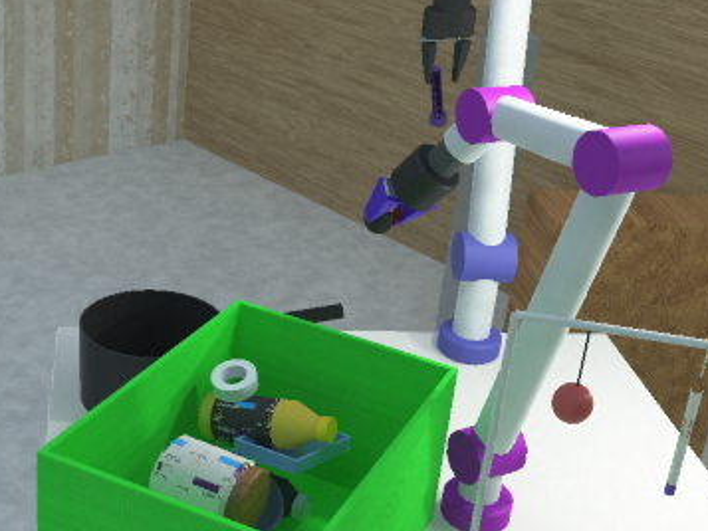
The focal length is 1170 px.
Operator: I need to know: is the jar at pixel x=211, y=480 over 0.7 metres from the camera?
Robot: yes
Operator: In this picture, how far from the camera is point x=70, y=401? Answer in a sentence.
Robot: It's 1.63 metres away.
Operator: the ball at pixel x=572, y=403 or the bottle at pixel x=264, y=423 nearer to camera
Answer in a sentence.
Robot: The ball is the nearer one.
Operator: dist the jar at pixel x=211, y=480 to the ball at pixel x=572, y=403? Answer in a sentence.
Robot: I'd say 0.37 metres.
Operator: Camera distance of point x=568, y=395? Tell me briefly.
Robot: Close to 1.09 metres.
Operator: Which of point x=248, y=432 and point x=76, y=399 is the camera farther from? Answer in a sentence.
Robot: That's point x=76, y=399.
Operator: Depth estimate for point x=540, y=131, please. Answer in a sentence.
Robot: It's roughly 1.29 metres from the lens.
